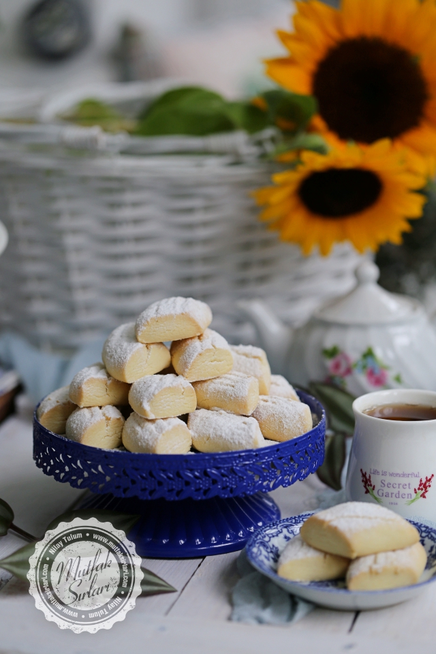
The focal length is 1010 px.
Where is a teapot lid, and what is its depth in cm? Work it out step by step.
Location: (368, 302)
Opposite edges: (314, 314), (416, 300)
Span in pixels = sqrt((416 - 314)^2 + (314 - 300)^2) = 103 px
Actual span: about 10.0 cm
Depth = focal length * actual span / span in pixels = 1010 * 10.0 / 103 = 98.1 cm
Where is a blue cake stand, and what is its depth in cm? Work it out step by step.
Location: (184, 488)
Opposite edges: (37, 465), (313, 471)
Span in pixels = sqrt((313 - 37)^2 + (471 - 465)^2) = 276 px
Actual span: about 19.8 cm
Depth = focal length * actual span / span in pixels = 1010 * 19.8 / 276 = 72.5 cm
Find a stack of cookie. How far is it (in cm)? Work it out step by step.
Location: (176, 389)
Opposite edges: (52, 393), (295, 393)
Span in pixels = 295 - 52 = 243 px
Actual span: about 17.8 cm
Depth = focal length * actual span / span in pixels = 1010 * 17.8 / 243 = 74.0 cm
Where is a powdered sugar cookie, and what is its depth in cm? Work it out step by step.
Location: (358, 529)
Opposite edges: (301, 529), (417, 531)
Span in pixels = sqrt((417 - 301)^2 + (531 - 529)^2) = 116 px
Actual span: about 7.6 cm
Depth = focal length * actual span / span in pixels = 1010 * 7.6 / 116 = 66.2 cm
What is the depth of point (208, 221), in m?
1.059
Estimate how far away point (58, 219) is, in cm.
104.4
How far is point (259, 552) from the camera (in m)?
0.696
